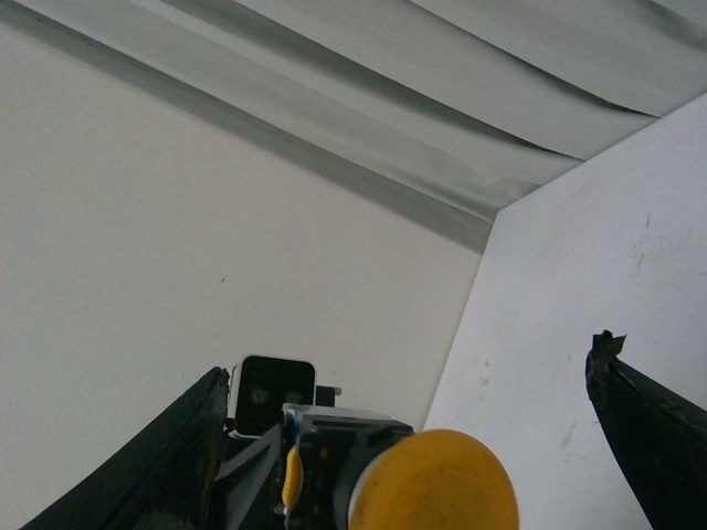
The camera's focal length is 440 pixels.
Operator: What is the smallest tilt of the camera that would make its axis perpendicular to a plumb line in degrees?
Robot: 7°
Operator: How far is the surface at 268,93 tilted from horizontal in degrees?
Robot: 87°
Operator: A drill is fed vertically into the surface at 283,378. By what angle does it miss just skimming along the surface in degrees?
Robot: 0°
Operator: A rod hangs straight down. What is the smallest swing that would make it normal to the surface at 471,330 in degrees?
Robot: 0°
